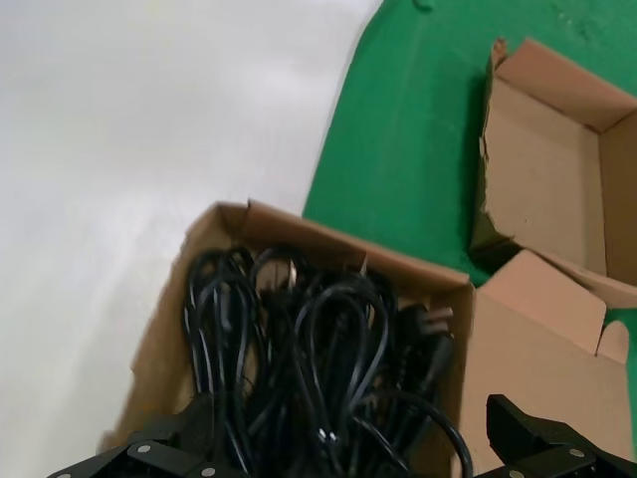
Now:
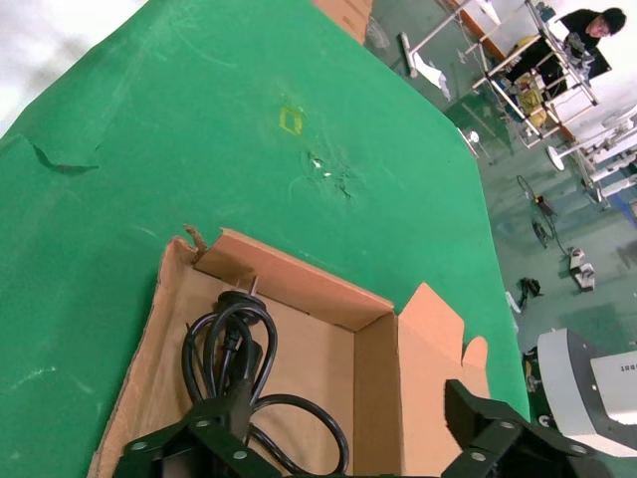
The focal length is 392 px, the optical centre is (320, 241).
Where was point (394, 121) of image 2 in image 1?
out of view
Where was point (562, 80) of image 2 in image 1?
out of view
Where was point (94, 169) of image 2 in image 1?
[431, 14]
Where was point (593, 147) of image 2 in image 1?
out of view
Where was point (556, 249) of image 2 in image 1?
out of view
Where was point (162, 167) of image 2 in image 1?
[462, 15]
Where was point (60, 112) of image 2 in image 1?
out of view
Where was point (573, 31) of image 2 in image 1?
out of view
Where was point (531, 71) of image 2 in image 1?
out of view
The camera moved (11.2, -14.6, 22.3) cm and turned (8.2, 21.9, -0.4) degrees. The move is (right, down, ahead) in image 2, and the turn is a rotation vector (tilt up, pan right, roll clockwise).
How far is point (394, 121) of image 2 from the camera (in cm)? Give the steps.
Same point in image 1: out of view, so can't triangulate
Depth ≈ 64.7 cm
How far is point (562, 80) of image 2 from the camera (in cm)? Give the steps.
Same point in image 1: out of view, so can't triangulate
Depth ≈ 408.1 cm
